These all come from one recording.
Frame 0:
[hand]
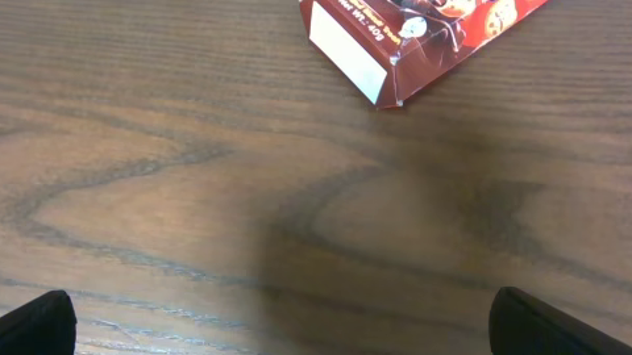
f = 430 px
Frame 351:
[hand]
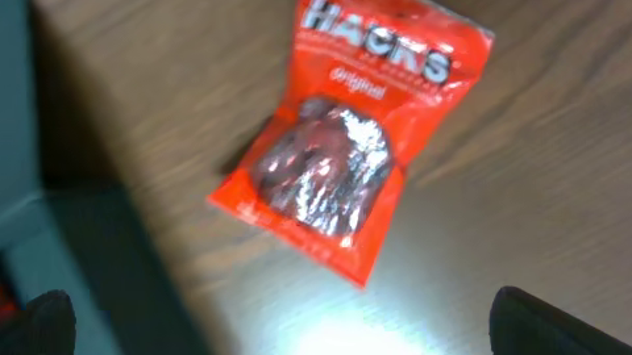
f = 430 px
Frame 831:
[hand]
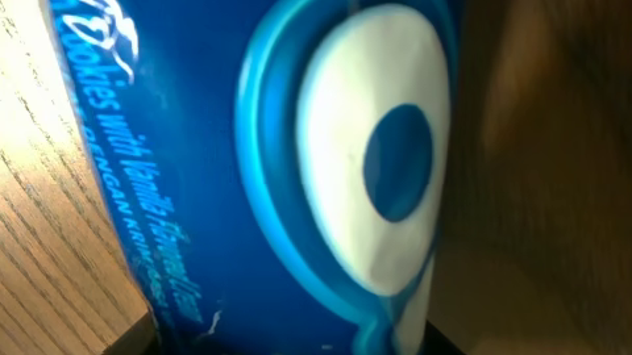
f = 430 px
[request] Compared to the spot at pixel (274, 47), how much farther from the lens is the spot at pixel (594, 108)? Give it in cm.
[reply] 3.2 centimeters
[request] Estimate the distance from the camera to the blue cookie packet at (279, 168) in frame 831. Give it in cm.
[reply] 5.0 centimeters
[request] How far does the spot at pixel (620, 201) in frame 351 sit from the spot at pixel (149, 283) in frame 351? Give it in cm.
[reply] 29.3 centimeters
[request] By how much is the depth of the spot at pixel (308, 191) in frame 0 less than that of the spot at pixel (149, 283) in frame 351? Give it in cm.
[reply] 5.9 centimeters
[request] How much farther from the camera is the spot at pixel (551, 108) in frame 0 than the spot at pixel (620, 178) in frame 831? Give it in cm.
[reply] 15.4 centimeters
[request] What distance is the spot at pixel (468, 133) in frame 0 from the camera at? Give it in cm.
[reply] 23.0 centimeters
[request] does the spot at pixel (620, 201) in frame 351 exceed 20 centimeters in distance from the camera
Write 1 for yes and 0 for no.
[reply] 1
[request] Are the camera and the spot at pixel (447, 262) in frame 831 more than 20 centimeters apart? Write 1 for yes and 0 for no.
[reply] 0
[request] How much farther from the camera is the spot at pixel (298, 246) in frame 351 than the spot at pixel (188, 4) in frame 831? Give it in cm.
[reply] 22.4 centimeters
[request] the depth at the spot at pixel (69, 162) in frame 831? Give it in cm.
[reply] 8.3 centimeters
